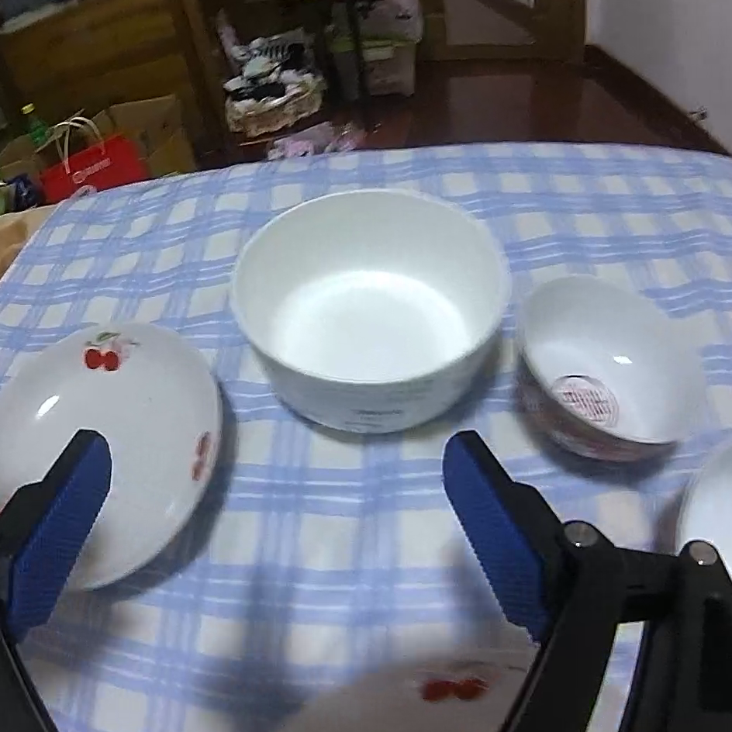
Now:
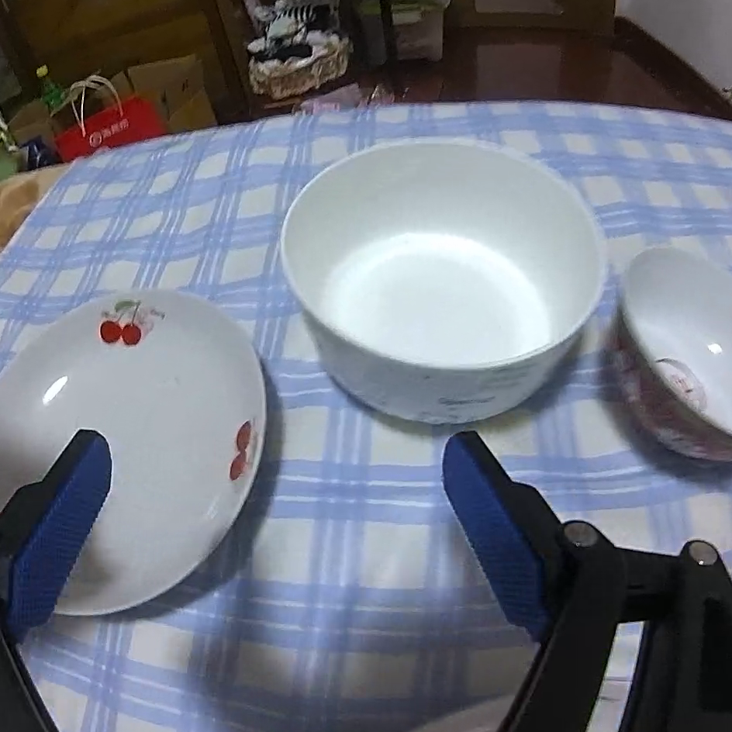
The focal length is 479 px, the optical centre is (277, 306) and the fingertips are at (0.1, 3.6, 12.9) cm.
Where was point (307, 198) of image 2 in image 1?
[258, 243]
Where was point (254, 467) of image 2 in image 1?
[210, 470]
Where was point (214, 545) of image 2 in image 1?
[173, 535]
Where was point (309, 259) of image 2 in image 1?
[259, 296]
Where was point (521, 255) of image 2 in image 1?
[446, 287]
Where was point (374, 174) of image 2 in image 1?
[319, 221]
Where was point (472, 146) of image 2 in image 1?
[403, 195]
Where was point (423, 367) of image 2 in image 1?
[342, 383]
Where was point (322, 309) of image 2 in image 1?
[266, 338]
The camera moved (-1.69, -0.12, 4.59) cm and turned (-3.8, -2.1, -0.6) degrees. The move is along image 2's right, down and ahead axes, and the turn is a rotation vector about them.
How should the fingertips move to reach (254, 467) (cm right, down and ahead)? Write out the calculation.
In image 1: (210, 470)
Lens distortion: small
With the camera's turn undone = (210, 470) rotated by (3.8, 2.1, 0.6) degrees = (227, 434)
Parallax in y = 434 − 467 = -33 px
Pixels from centre = 434 − 306 = 128 px
Depth = (focal length × move down − pixels from centre × move ahead) ÷ parallax = (479 × (-0.12) − 128 × 4.59) ÷ (-33) = (-57.48 − 587.52) ÷ (-33) = -645 ÷ (-33) = 19.5 cm
Right of the camera ≈ -1.0 cm
Down from the camera ≈ 6.9 cm
From the fingertips = (right, down, depth) − fingertips = (-1.0, 6.9, 19.5) − (0.1, 3.6, 12.9) = (-1.1, 3.3, 6.6) cm
Is that point where the fingertips would close? no
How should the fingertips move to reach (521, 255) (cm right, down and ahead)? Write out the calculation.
In image 1: (446, 287)
Lens distortion: too large to triangulate
Estimated depth ≈ 24.3 cm
Right of the camera ≈ 13.7 cm
Down from the camera ≈ -2.9 cm
From the fingertips = (right, down, depth) − fingertips = (13.7, -2.9, 24.3) − (0.1, 3.6, 12.9) = (13.6, -6.5, 11.4) cm
Is that point where the fingertips would close? no
